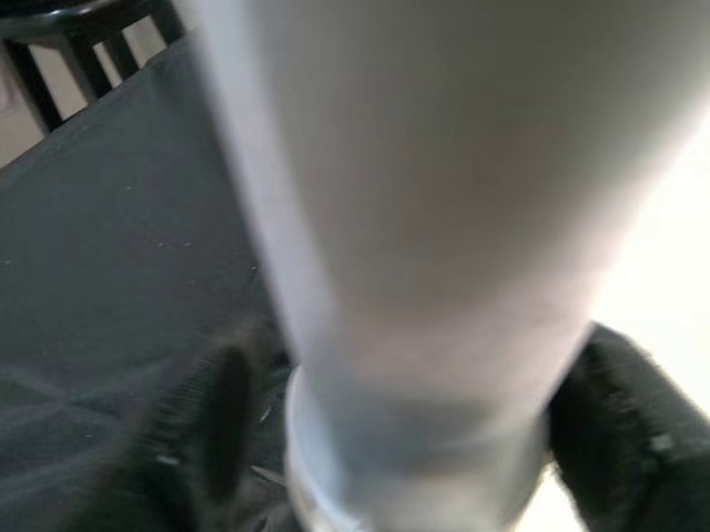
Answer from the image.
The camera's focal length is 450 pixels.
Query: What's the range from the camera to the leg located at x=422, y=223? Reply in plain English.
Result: In camera coordinates, the leg located at x=422, y=223 has a depth of 4.5cm.
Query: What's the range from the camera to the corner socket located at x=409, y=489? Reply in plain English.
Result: In camera coordinates, the corner socket located at x=409, y=489 has a depth of 6.7cm.
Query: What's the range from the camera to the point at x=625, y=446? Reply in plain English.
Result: In camera coordinates, the point at x=625, y=446 has a depth of 6.3cm.
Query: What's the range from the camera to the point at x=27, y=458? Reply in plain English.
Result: In camera coordinates, the point at x=27, y=458 has a depth of 14.8cm.
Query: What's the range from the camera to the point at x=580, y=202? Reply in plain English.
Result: In camera coordinates, the point at x=580, y=202 has a depth of 4.4cm.
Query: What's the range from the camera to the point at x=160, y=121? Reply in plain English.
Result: In camera coordinates, the point at x=160, y=121 has a depth of 30.3cm.
